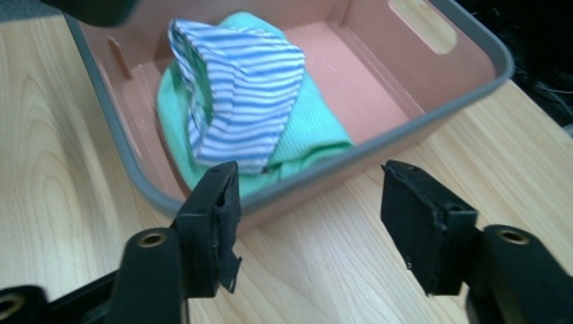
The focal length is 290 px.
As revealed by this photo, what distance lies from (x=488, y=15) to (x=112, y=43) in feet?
5.803

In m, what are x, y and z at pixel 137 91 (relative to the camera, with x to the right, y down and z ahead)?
(-0.125, -0.059, 0.246)

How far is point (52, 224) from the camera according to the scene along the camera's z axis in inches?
7.47

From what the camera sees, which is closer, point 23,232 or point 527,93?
point 23,232

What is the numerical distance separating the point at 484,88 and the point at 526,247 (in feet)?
0.555

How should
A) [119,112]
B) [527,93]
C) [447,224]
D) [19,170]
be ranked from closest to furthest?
[447,224] → [119,112] → [19,170] → [527,93]

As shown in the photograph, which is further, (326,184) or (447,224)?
(326,184)

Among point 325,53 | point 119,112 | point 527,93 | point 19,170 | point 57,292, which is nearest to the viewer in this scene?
point 119,112

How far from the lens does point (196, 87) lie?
0.228 meters

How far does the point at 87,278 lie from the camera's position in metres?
0.178

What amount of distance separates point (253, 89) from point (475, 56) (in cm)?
18.2

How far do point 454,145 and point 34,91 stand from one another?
373 mm

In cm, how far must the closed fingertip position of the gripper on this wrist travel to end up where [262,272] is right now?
11.2

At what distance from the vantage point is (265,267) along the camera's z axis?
0.655 feet

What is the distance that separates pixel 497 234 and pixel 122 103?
24.7cm

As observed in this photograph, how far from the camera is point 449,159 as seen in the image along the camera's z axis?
27.6 centimetres

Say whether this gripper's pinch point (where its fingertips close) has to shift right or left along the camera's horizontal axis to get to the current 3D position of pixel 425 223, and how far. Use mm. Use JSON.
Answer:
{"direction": "right", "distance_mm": 27}

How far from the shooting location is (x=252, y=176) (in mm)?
217

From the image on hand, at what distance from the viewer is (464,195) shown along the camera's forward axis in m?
0.260

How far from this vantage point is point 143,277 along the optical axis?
2.18 inches

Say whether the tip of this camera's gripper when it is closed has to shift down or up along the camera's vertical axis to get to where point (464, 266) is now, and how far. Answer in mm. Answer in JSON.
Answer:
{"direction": "down", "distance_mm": 19}

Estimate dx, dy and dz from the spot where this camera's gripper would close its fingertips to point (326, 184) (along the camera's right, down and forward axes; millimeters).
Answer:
(24, 12, 124)

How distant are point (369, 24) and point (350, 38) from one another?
0.083ft

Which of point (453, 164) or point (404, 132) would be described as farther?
point (453, 164)

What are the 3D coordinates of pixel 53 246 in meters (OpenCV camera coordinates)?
(-0.147, 0.053, 0.184)

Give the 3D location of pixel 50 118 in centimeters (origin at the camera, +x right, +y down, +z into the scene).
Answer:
(-18.1, -3.4, 22.5)

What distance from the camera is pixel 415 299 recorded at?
0.682 ft
